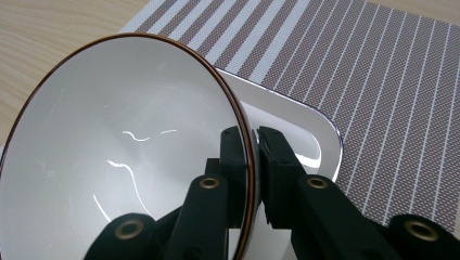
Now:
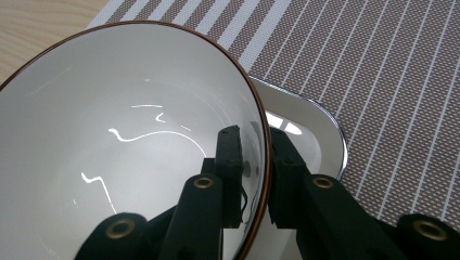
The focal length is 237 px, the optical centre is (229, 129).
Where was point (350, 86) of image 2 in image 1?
[342, 97]
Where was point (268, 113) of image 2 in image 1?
[279, 116]
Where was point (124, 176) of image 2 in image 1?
[158, 165]
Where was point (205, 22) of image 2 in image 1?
[221, 41]
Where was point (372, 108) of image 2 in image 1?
[359, 114]
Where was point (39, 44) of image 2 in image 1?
[65, 51]
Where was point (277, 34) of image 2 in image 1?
[282, 54]
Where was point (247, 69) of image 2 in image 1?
[260, 81]
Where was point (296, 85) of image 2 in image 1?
[300, 94]
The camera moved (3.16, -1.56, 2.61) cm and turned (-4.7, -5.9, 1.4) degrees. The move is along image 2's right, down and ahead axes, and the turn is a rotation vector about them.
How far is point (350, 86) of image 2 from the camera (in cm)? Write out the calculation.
Match in image 1: (342, 97)
Lens distortion: small
Corrected for the turn = (342, 97) rotated by (4.7, 5.9, -1.4) degrees = (375, 71)
Shift in x = 375 − 350 = 25 px
Pixels from centre = 375 − 229 = 146 px
Depth = (focal length × move right − pixels from centre × move ahead) ÷ shift = (237 × 3.16 − 146 × 2.61) ÷ 25 = (748.92 − 381.06) ÷ 25 = 367.86 ÷ 25 = 14.7 cm
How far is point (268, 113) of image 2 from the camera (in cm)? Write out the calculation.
Match in image 1: (279, 116)
Lens distortion: small
Corrected for the turn = (279, 116) rotated by (4.7, 5.9, -1.4) degrees = (305, 94)
Shift in x = 305 − 268 = 37 px
Pixels from centre = 305 − 229 = 76 px
Depth = (focal length × move right − pixels from centre × move ahead) ÷ shift = (237 × 3.16 − 76 × 2.61) ÷ 37 = (748.92 − 198.36) ÷ 37 = 550.56 ÷ 37 = 14.9 cm
